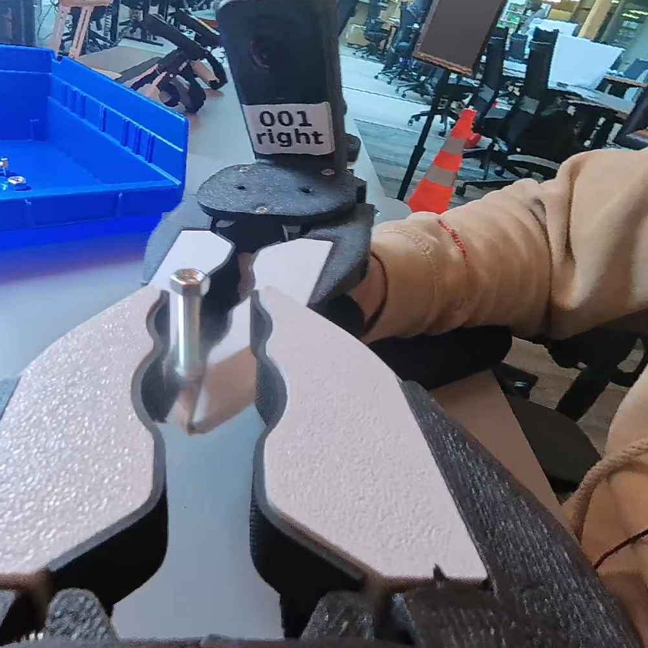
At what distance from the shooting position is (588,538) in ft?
0.976

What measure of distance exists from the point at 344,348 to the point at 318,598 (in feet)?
0.156

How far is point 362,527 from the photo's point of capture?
0.234 feet

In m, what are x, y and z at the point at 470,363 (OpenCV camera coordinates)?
(0.100, 0.029, 0.413)

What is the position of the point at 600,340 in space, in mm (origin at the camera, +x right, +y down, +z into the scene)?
(305, 18, 686)

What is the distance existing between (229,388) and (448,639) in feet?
0.361

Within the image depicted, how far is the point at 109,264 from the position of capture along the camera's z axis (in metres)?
0.396

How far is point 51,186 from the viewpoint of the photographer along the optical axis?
0.482 metres

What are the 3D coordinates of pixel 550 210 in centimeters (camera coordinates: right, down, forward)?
(15.7, -8.3, 42.5)

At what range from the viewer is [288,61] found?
0.210m

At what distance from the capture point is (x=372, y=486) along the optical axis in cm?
7.8

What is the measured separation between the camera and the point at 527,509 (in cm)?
7.9

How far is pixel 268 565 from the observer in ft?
0.244

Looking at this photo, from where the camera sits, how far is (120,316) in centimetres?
10.5
